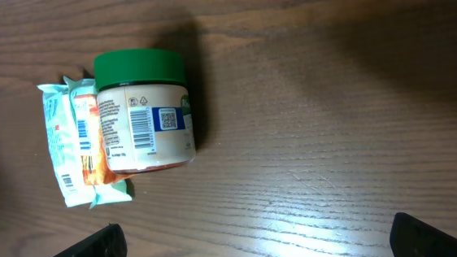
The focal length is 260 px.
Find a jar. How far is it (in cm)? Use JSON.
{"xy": [142, 98], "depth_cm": 18.0}
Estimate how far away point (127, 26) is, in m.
0.249
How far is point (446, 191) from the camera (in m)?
0.170
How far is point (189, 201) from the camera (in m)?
0.245
